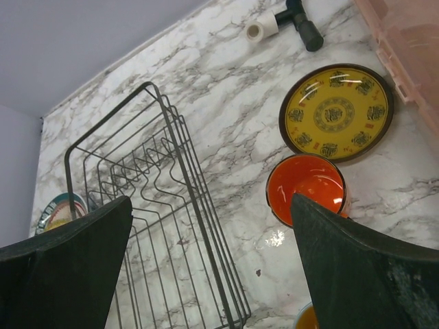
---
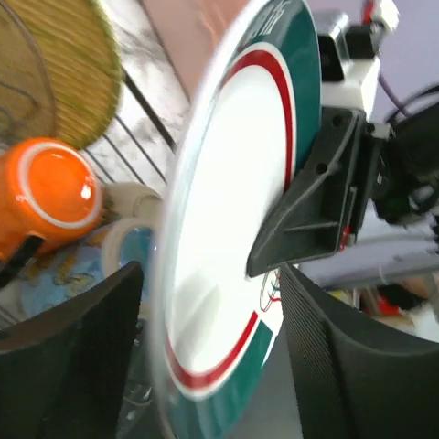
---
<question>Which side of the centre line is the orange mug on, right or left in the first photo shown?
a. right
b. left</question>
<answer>a</answer>
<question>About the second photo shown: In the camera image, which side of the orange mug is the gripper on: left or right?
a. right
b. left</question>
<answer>a</answer>
